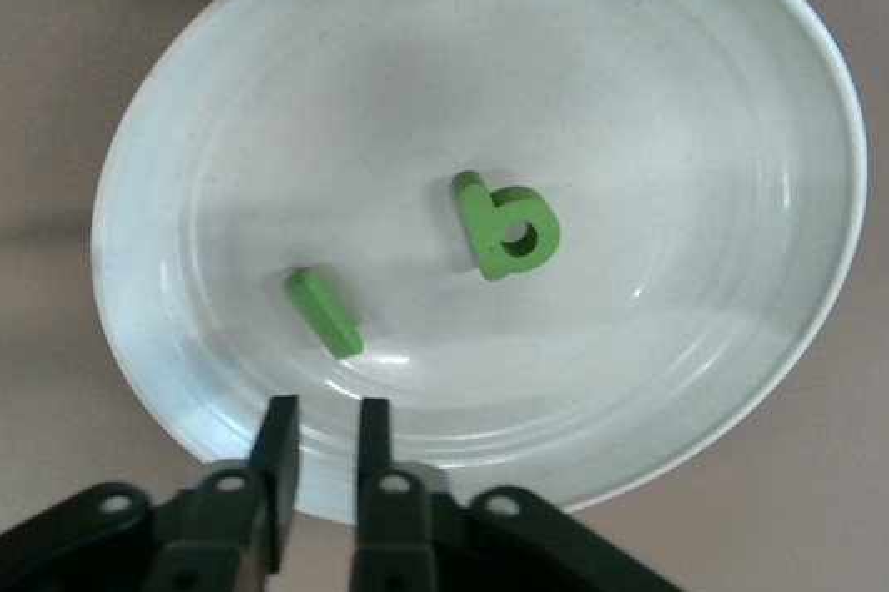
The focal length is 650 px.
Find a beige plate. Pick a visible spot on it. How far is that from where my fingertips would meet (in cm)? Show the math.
Where the fingertips would meet: at (333, 437), depth: about 16.4 cm
Beige plate: at (774, 17), depth: about 14.1 cm
Forward = object depth - fingertip depth = 14.1 - 16.4 = -2.3 cm
Right of the fingertips: about 9.9 cm
Down from the fingertips: about -10.1 cm
Total distance = sqrt(forward^2 + right^2 + down^2) = sqrt((-2.3)^2 + 9.9^2 + (-10.1)^2) = 14.3 cm
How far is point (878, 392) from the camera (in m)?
0.231
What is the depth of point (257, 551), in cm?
11.0
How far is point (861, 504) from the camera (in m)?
0.263
